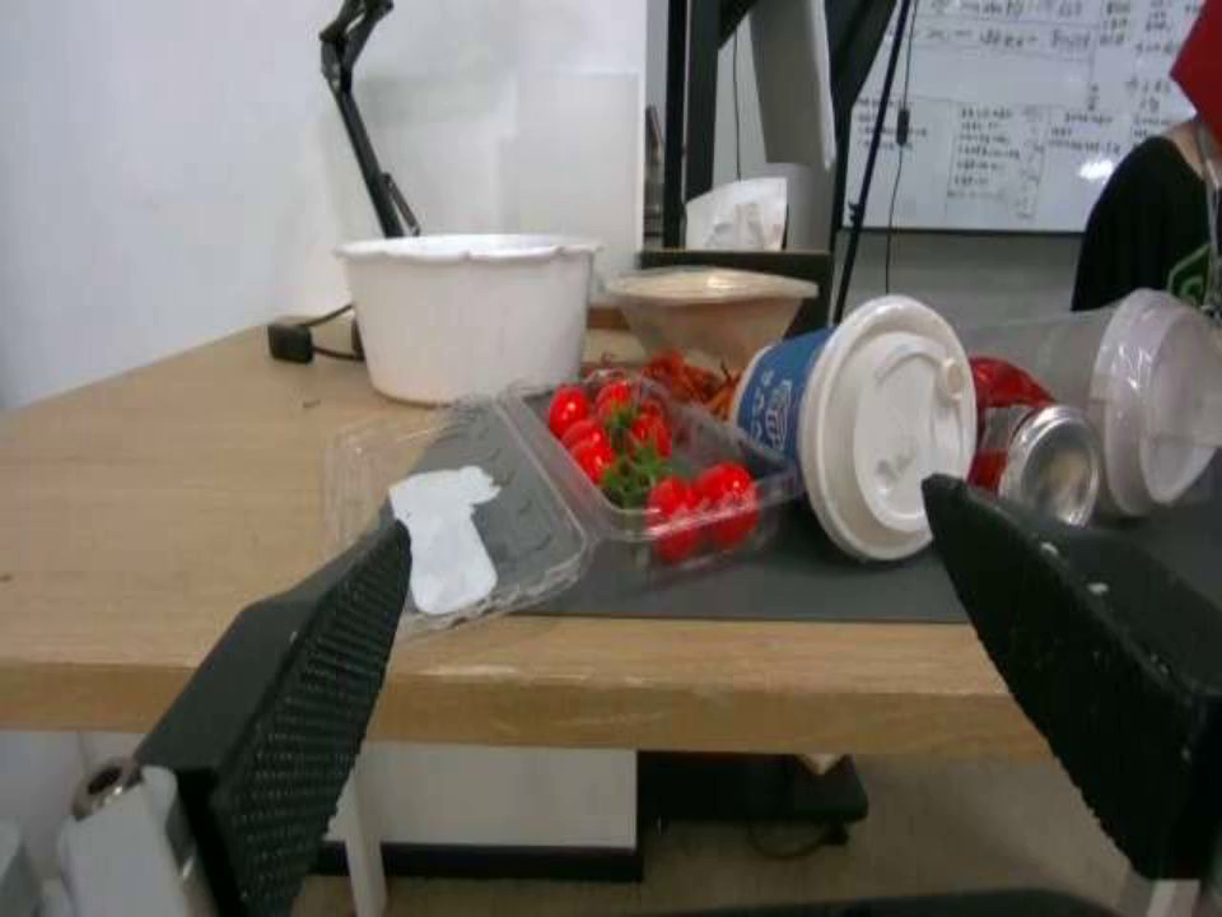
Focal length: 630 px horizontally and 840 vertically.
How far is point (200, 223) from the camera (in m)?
0.814
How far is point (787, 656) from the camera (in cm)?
22.6
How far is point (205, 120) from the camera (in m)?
0.782
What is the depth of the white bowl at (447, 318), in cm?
49.5
